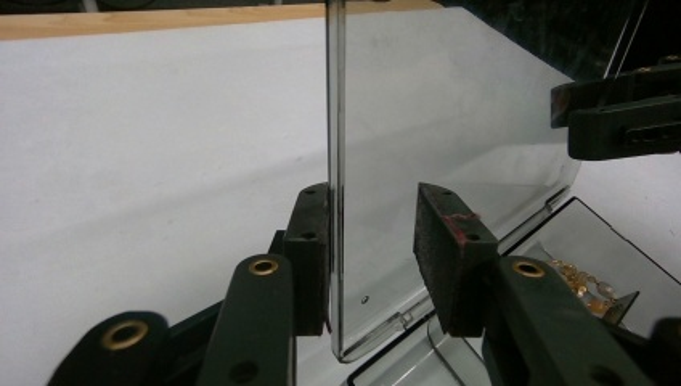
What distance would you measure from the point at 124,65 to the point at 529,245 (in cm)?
31.5

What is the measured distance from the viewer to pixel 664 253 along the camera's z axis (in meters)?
0.265

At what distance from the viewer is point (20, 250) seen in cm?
16.0

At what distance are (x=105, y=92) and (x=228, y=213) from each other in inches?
5.12

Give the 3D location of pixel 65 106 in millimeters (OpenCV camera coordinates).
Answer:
(-175, -55, 219)

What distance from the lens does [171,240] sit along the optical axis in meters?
0.180

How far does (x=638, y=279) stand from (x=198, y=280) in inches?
9.48

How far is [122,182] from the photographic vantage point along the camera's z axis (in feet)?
0.638

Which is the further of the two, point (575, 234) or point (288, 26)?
point (288, 26)

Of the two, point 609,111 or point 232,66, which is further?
point 232,66

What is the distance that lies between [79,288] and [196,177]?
0.081 m

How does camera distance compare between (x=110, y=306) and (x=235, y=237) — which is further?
(x=235, y=237)

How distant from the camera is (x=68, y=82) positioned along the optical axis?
0.762 ft

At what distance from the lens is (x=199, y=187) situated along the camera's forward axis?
204 millimetres

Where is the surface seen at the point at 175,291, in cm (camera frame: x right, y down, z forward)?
(-7.8, 4.7, 16.5)

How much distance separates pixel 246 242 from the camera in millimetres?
190

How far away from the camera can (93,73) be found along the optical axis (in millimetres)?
244

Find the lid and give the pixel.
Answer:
[448,137]
